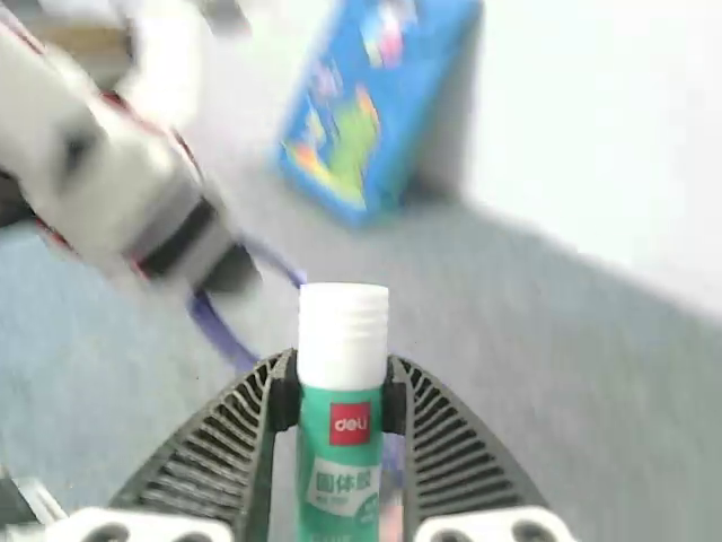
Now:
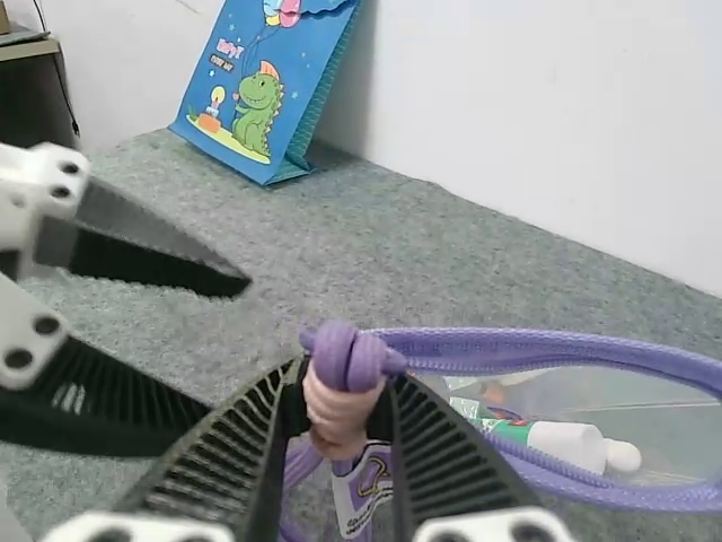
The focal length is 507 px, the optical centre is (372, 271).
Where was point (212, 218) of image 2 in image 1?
[301, 253]
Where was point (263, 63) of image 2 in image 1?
[360, 96]
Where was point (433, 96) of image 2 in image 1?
[537, 134]
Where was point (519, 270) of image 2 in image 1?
[627, 334]
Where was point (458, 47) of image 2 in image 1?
[570, 85]
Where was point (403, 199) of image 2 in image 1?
[496, 241]
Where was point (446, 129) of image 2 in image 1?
[549, 169]
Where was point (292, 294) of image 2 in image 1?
hidden
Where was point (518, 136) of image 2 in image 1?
[633, 182]
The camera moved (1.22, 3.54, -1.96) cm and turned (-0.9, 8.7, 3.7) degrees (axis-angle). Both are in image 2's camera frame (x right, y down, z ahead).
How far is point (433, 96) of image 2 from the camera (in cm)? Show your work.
Match in image 1: (537, 134)
Lens distortion: small
With the camera's turn undone = (537, 134) rotated by (0.9, -8.7, -3.7) degrees = (447, 123)
Parallax in y = 123 - 96 = 27 px
Pixels from centre = 123 - 271 = -148 px
Depth = (focal length * move down - pixels from centre * move ahead) / parallax = (507 * 3.54 - (-148) * (-1.96)) / 27 = (1794.78 - 290.08) / 27 = 1504.7 / 27 = 55.7 cm
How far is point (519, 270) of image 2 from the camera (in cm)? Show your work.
Match in image 1: (627, 334)
Lens distortion: small
With the camera's turn undone = (627, 334) rotated by (0.9, -8.7, -3.7) degrees = (539, 309)
Parallax in y = 309 - 270 = 39 px
Pixels from centre = 309 - 271 = 38 px
Depth = (focal length * move down - pixels from centre * move ahead) / parallax = (507 * 3.54 - 38 * (-1.96)) / 39 = (1794.78 - (-74.48)) / 39 = 1869.26 / 39 = 47.9 cm
